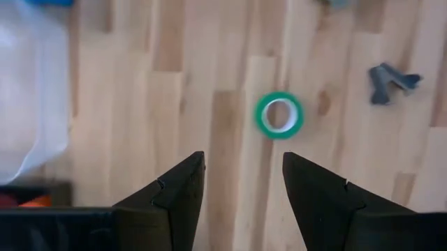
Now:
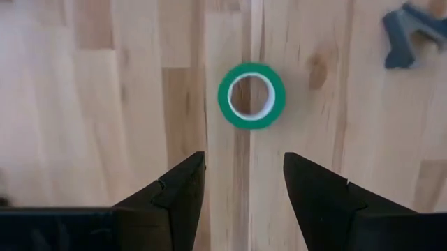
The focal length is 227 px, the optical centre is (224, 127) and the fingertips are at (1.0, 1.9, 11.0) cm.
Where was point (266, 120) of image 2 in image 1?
[288, 133]
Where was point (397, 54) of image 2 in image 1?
[378, 95]
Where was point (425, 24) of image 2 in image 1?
[396, 77]
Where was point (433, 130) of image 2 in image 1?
[404, 151]
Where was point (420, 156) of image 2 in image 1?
[396, 169]
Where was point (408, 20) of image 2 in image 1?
[385, 73]
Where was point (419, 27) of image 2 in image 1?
[392, 79]
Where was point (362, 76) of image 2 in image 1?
[354, 108]
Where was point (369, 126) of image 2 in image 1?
[359, 145]
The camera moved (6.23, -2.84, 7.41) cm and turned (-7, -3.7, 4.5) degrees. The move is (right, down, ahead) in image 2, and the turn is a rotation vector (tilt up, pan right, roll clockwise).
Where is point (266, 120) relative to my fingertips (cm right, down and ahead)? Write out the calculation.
Match in image 1: (288, 133)
Lens distortion: small
With the camera's turn undone = (288, 133) rotated by (7, 3.7, -4.5) degrees = (304, 99)
Parallax in x = 304 − 266 = 38 px
Pixels from centre = 304 − 224 = 80 px
Depth = (focal length × move right − pixels from centre × move ahead) / parallax = (227 × 6.23 − 80 × 7.41) / 38 = (1414.21 − 592.8) / 38 = 821.41 / 38 = 21.6 cm
Right of the camera = (x − centre x) × depth / focal length = (266 − 224) × 21.6 / 227 = 4.0 cm
Down from the camera = (y − centre y) × depth / focal length = (120 − 127) × 21.6 / 227 = -0.7 cm
Offset = (right, down, depth) − fingertips = (4.0, -0.7, 21.6) − (1.0, 1.9, 11.0) = (3.0, -2.6, 10.6) cm
Between the fingers? no
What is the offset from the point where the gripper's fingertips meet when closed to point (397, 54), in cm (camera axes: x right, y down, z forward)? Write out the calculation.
Match in image 1: (378, 95)
Lens distortion: small
With the camera's turn undone = (378, 95) rotated by (7, 3.7, -4.5) degrees = (401, 50)
Parallax in x = 401 − 397 = 4 px, too small to triangulate
Estimated depth ≈ 20.6 cm
Right of the camera ≈ 15.9 cm
Down from the camera ≈ -6.8 cm
Offset = (right, down, depth) − fingertips = (15.9, -6.8, 20.6) − (1.0, 1.9, 11.0) = (14.9, -8.7, 9.6) cm
Between the fingers? no
